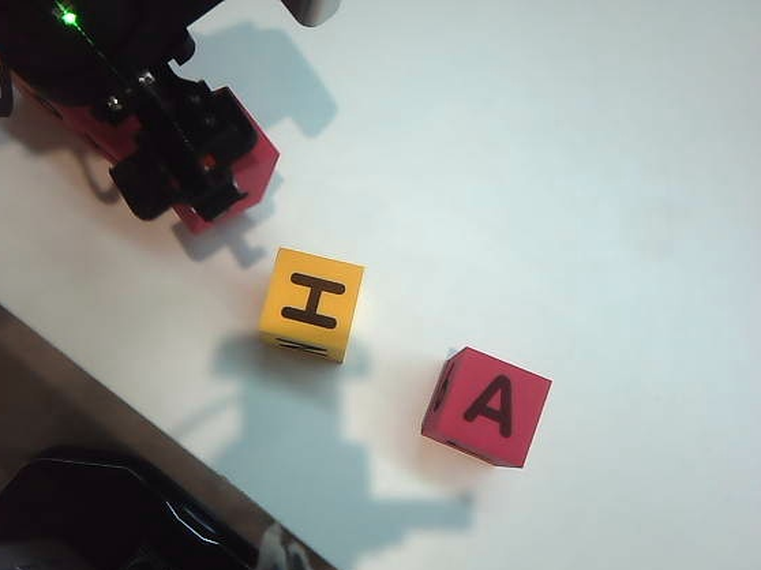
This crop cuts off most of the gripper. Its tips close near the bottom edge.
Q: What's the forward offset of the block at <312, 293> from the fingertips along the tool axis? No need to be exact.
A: 24 centimetres in the pointing direction.
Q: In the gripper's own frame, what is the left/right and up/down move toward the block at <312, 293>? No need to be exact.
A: It's 1 centimetre left and 8 centimetres down.
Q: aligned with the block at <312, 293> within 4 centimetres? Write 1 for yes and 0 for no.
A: 0
